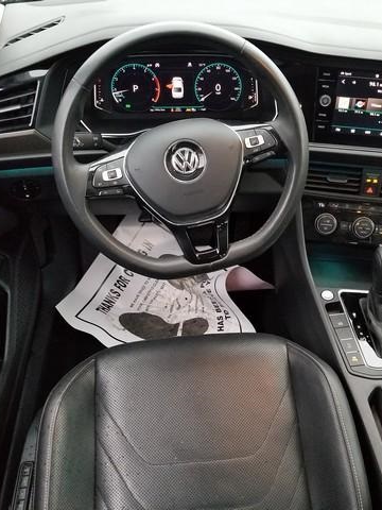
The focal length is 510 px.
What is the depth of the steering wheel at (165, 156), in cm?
76.5
